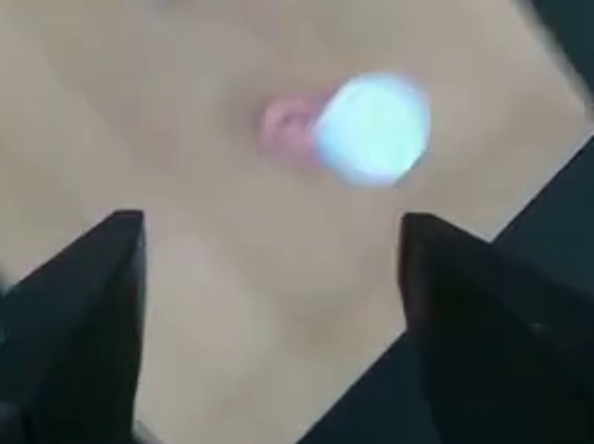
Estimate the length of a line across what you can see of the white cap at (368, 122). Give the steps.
Real size: about 2.6 cm
Endpoints: (338, 92), (411, 165)
Size in the image = sqrt((411 - 338)^2 + (165 - 92)^2) = 103 px
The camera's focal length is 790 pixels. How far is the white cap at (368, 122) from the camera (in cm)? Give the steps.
Distance from the camera = focal length * real size / size in the image = 790 * 2.6 / 103 = 19.9 cm
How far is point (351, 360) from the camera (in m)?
0.26
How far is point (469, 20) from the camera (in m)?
0.27
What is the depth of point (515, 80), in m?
0.28
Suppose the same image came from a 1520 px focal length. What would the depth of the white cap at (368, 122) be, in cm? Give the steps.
Distance from the camera = focal length * real size / size in the image = 1520 * 2.6 / 103 = 38.4 cm
